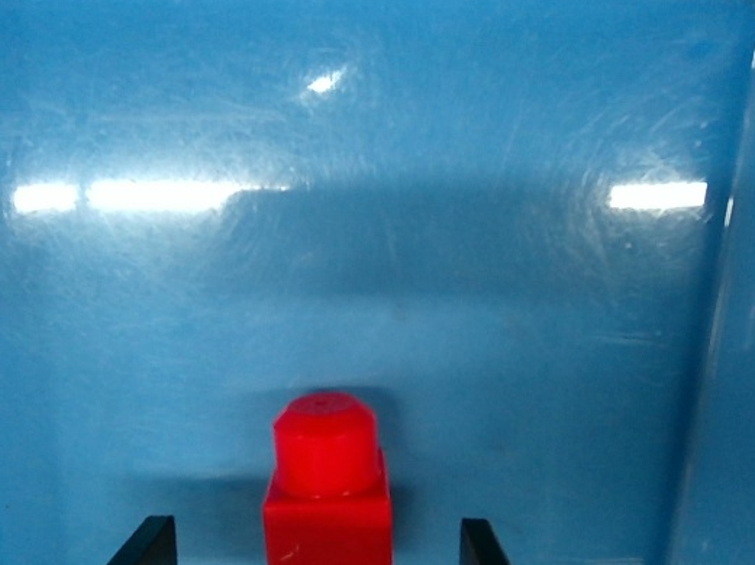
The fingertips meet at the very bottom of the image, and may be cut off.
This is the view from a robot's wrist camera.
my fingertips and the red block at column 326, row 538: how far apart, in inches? 1.3 inches.
